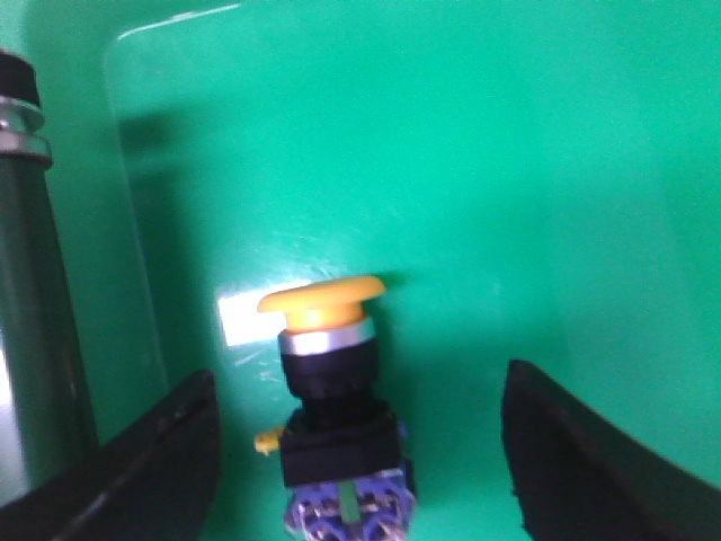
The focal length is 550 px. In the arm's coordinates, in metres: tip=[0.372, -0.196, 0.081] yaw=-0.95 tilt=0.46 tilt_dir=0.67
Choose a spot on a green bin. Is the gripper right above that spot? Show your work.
Green bin: at (507, 169)
Spot straight below the gripper: (373, 384)
Error right in the picture ≈ 0.046 m
Error up in the picture ≈ 0.068 m
Picture right, in the arm's axes = (cos(yaw), sin(yaw)) = (cos(-0.95), sin(-0.95)) = (0.582, -0.813)
Picture up, in the arm's axes = (-sin(yaw), cos(yaw)) = (0.813, 0.582)
Move = error right × picture right + error up × picture up = 0.046 × (0.582, -0.813) + 0.068 × (0.813, 0.582) = (0.082, 0.002) m
New position = tip + move = (0.372, -0.196) + (0.082, 0.002) = (0.454, -0.194) m
Distance to move = √(0.082² + 0.002²) = 0.082 m
Lined up (within 0.02 m)? 0.082 ≥ 0.02, so no
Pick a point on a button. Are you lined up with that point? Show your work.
Button: at (335, 383)
Spot straight below the gripper: (373, 384)
Error right in the picture ≈ -0.012 m
Error up in the picture ≈ 0.001 m
Picture right, in the arm's axes = (cos(yaw), sin(yaw)) = (cos(-0.95), sin(-0.95)) = (0.582, -0.813)
Picture up, in the arm's axes = (-sin(yaw), cos(yaw)) = (0.813, 0.582)
Move = error right × picture right + error up × picture up = -0.012 × (0.582, -0.813) + 0.001 × (0.813, 0.582) = (-0.006, 0.010) m
New position = tip + move = (0.372, -0.196) + (-0.006, 0.010) = (0.366, -0.186) m
Distance to move = √((-0.006)² + 0.010²) = 0.012 m
Lined up (within 0.02 m)? 0.012 < 0.02, so yes
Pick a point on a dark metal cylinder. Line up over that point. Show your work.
Dark metal cylinder: at (28, 282)
Spot straight below the gripper: (373, 384)
Error right in the picture ≈ -0.077 m
Error up in the picture ≈ 0.029 m
Picture right, in the arm's axes = (cos(yaw), sin(yaw)) = (cos(-0.95), sin(-0.95)) = (0.582, -0.813)
Picture up, in the arm's axes = (-sin(yaw), cos(yaw)) = (0.813, 0.582)
Move = error right × picture right + error up × picture up = -0.077 × (0.582, -0.813) + 0.029 × (0.813, 0.582) = (-0.021, 0.079) m
New position = tip + move = (0.372, -0.196) + (-0.021, 0.079) = (0.351, -0.117) m
Distance to move = √((-0.021)² + 0.079²) = 0.082 m
Already lined up (within 0.02 m)? 0.082 ≥ 0.02, so no
